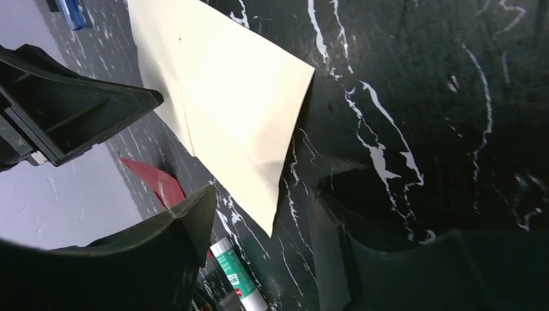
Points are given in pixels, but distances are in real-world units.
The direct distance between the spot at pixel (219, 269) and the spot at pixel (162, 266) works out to 12.3in.
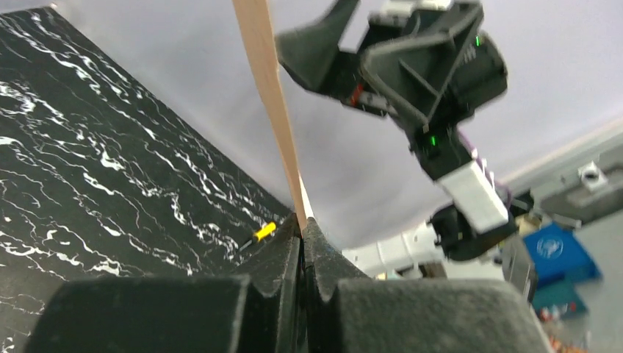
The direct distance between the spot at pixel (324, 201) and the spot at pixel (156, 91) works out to 20.4in.
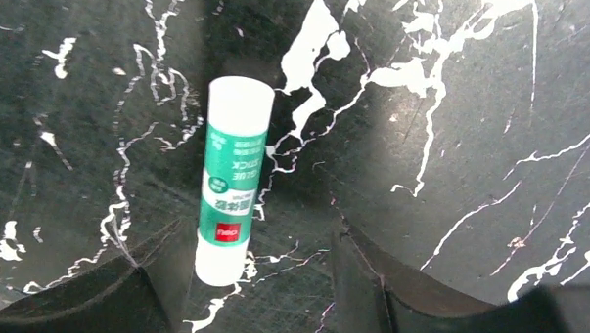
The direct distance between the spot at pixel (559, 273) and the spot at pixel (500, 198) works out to 2.0in.
